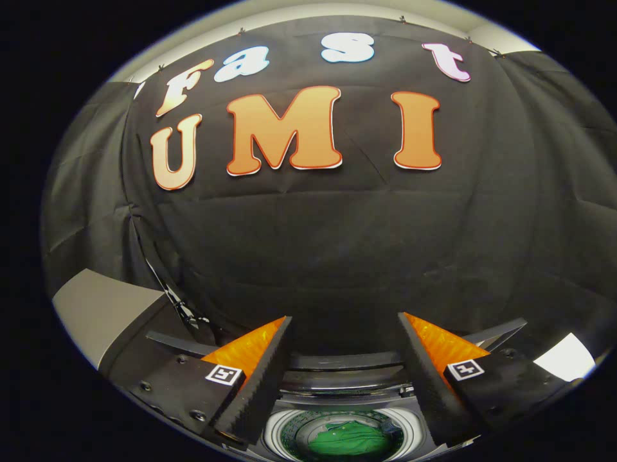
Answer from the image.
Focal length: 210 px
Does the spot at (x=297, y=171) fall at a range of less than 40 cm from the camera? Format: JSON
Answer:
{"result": false}
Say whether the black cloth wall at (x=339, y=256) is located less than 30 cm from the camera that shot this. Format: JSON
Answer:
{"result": false}
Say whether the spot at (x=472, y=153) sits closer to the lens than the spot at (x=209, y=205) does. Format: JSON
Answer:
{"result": true}
